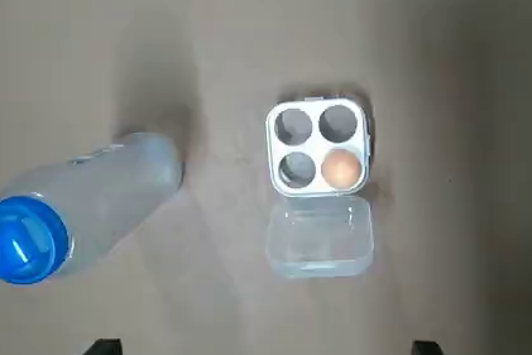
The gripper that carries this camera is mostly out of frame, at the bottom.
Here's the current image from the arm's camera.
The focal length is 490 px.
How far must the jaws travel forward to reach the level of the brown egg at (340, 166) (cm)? about 36.2 centimeters
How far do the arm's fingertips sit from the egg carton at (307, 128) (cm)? about 39.2 centimeters
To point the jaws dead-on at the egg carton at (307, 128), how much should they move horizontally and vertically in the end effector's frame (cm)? right: 1.4 centimeters / up: 6.8 centimeters
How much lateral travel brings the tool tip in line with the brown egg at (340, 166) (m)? right: 0.048 meters
